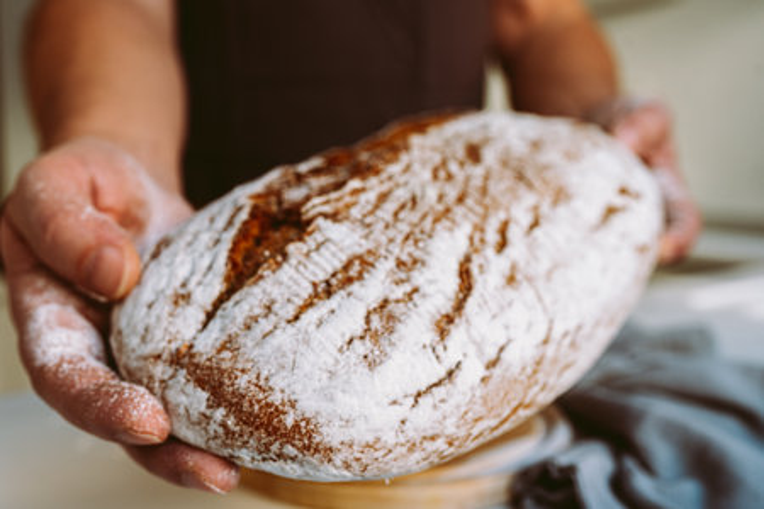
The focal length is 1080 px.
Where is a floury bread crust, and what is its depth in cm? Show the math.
Location: (393, 296)
Edge pixels: (128, 377), (657, 204)
Apparent size = √((657 − 128)² + (377 − 204)²) = 557 px
Actual size ≈ 27.0 cm
Distance from the camera = focal length × actual size / apparent size = 1080 × 27.0 / 557 = 52.4 cm
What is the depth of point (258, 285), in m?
0.512
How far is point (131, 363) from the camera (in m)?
0.512
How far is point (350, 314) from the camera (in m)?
0.497
